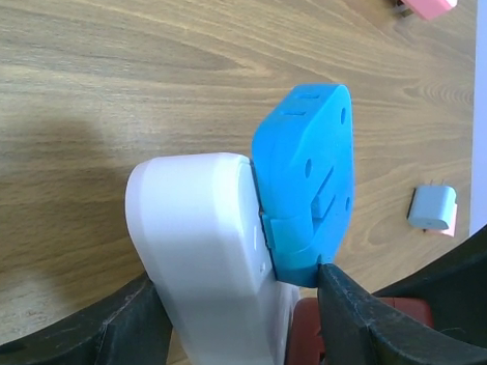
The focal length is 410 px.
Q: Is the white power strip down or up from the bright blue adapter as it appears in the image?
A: Down
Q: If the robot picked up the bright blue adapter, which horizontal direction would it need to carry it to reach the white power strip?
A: Left
